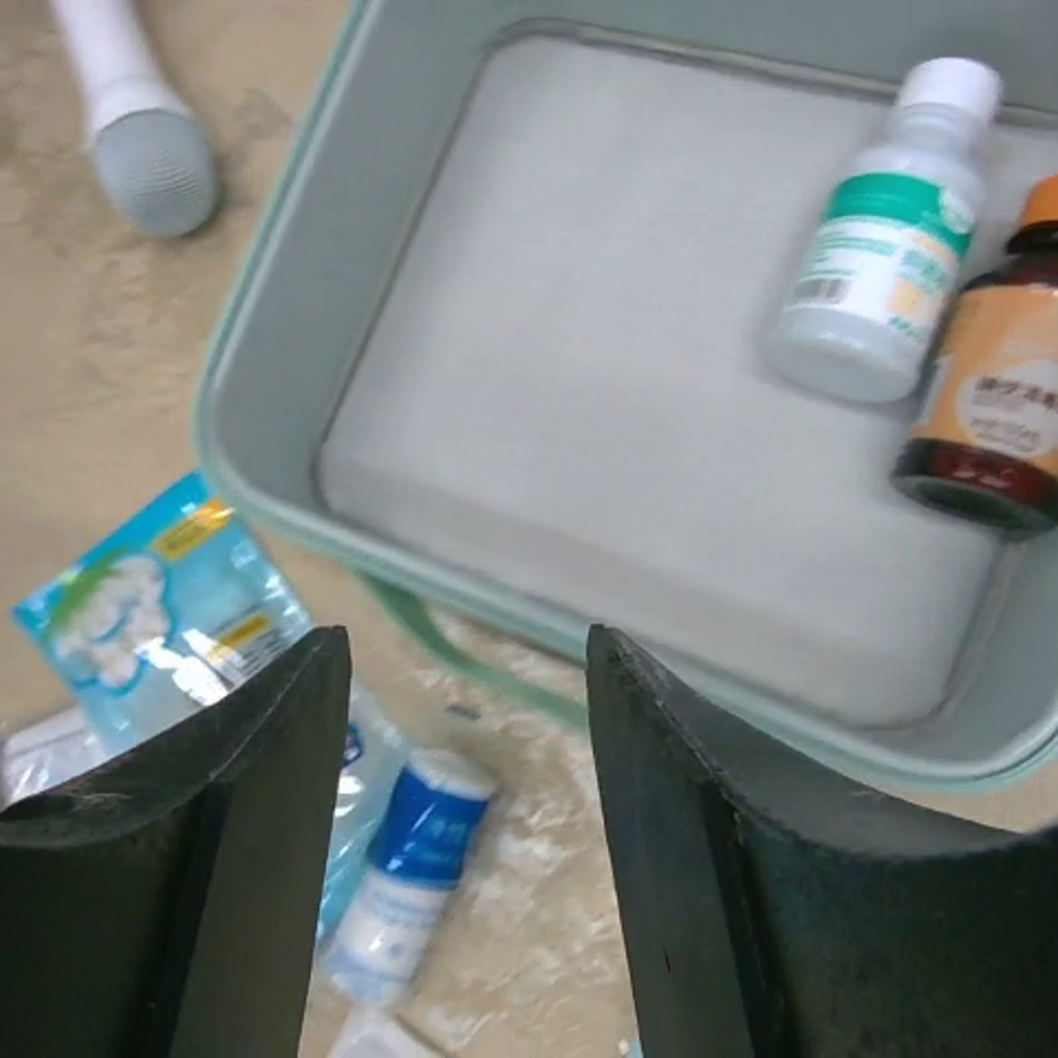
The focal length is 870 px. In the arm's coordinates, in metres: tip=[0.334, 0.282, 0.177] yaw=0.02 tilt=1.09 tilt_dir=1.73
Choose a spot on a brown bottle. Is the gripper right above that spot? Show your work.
Brown bottle: pixel (1010, 364)
Going straight down, the gripper lands at: (592, 679)
Error right in the picture ≈ 0.125 m
Error up in the picture ≈ 0.082 m
Picture right, in the arm's axes = (cos(yaw), sin(yaw)) = (cos(0.02), sin(0.02)) = (1.000, 0.020)
Picture up, in the arm's axes = (-sin(yaw), cos(yaw)) = (-0.020, 1.000)
Move = error right · picture right + error up · picture up = 0.125 · (1.000, 0.020) + 0.082 · (-0.020, 1.000) = (0.123, 0.085) m
Target = tip + move = (0.334, 0.282) + (0.123, 0.085) = (0.457, 0.367) m
Distance to move = √(0.123² + 0.085²) = 0.150 m
Lined up (within 0.02 m)? 0.150 ≥ 0.02, so no
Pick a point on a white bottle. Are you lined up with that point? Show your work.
White bottle: pixel (878, 245)
Going straight down, the gripper lands at: (592, 679)
Error right in the picture ≈ 0.093 m
Error up in the picture ≈ 0.119 m
Picture right, in the arm's axes = (cos(yaw), sin(yaw)) = (cos(0.02), sin(0.02)) = (1.000, 0.020)
Picture up, in the arm's axes = (-sin(yaw), cos(yaw)) = (-0.020, 1.000)
Move = error right · picture right + error up · picture up = 0.093 · (1.000, 0.020) + 0.119 · (-0.020, 1.000) = (0.091, 0.121) m
Target = tip + move = (0.334, 0.282) + (0.091, 0.121) = (0.425, 0.403) m
Distance to move = √(0.091² + 0.121²) = 0.151 m
Lined up (within 0.02 m)? 0.151 ≥ 0.02, so no
